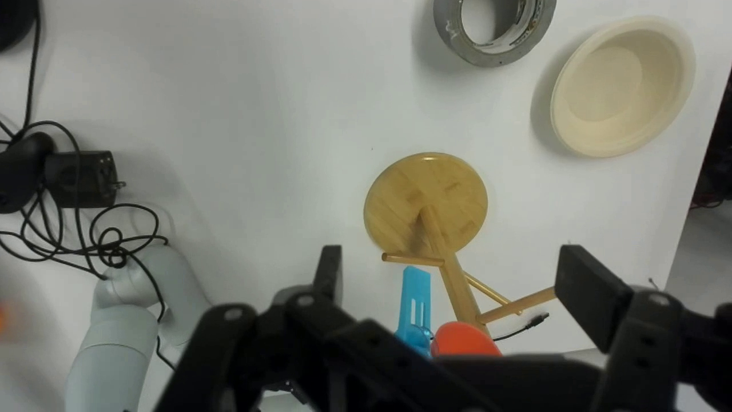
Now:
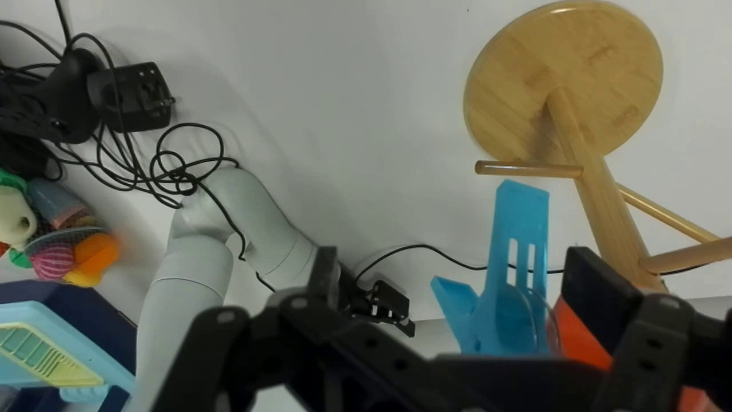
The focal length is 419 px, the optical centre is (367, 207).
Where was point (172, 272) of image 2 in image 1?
[105, 338]
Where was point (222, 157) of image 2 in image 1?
[154, 235]
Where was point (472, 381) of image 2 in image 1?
on the gripper
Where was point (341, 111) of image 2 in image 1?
[270, 206]
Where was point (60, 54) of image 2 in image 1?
[14, 133]
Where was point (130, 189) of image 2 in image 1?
[44, 260]
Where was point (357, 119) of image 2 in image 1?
[282, 213]
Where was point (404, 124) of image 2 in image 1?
[318, 220]
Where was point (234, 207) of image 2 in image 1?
[162, 280]
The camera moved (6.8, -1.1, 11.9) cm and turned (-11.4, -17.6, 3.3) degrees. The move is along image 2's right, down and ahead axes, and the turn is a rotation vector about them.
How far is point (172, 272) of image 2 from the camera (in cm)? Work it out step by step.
Match in image 1: (105, 338)
Lens distortion: small
Without the rotation = (105, 338) rotated by (11.4, 17.6, -3.3) degrees = (270, 249)
Parallax in x = 270 − 172 = 98 px
Pixels from centre = 270 − 367 = -97 px
Depth = (focal length × move right − pixels from centre × move ahead) ÷ parallax = (419 × 6.8 − (-97) × 11.9) ÷ 98 = (2849.2 − (-1154.3)) ÷ 98 = 4003.5 ÷ 98 = 40.9 cm
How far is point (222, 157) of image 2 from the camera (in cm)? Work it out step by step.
Match in image 1: (154, 235)
Lens distortion: small
Without the rotation = (154, 235) rotated by (11.4, 17.6, -3.3) degrees = (297, 160)
Parallax in x = 297 − 222 = 75 px
Pixels from centre = 297 − 367 = -70 px
Depth = (focal length × move right − pixels from centre × move ahead) ÷ parallax = (419 × 6.8 − (-70) × 11.9) ÷ 75 = (2849.2 − (-833)) ÷ 75 = 3682.2 ÷ 75 = 49.1 cm
